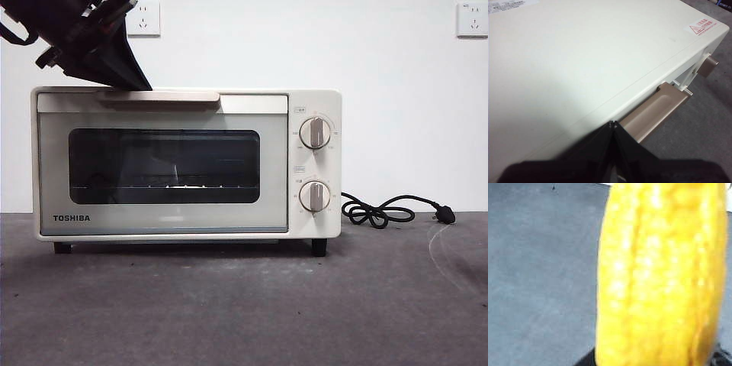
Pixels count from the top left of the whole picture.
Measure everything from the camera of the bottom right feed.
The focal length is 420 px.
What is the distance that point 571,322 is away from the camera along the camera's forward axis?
44.6 cm

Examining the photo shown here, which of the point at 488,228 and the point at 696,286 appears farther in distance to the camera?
the point at 488,228

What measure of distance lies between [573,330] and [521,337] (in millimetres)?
59

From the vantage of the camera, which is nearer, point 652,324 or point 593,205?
point 652,324

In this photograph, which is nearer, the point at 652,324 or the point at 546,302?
the point at 652,324

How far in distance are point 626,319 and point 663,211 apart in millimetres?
28

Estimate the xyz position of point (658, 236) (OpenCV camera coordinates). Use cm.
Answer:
(1.2, -0.9, 10.1)

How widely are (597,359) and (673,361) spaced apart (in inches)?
0.84

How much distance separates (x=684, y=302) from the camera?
0.101 meters

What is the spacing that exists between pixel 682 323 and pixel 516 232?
1.458ft

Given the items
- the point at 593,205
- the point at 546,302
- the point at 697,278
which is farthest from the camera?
the point at 593,205

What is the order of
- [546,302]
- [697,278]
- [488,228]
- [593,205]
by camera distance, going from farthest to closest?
[488,228] → [593,205] → [546,302] → [697,278]

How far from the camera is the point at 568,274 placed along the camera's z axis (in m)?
0.472

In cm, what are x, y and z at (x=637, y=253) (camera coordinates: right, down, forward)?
(0.7, -0.5, 10.2)

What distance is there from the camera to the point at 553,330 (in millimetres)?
449

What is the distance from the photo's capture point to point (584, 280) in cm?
46.3

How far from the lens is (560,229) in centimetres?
50.2

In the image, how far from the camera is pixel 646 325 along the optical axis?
0.104 m

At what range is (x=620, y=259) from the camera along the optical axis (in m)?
0.104

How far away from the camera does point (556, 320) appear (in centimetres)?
45.2

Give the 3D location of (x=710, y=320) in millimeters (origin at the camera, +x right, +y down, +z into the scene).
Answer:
(25, 12, 104)

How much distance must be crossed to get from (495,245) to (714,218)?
452 mm

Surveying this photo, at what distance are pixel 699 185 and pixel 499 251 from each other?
1.456 ft
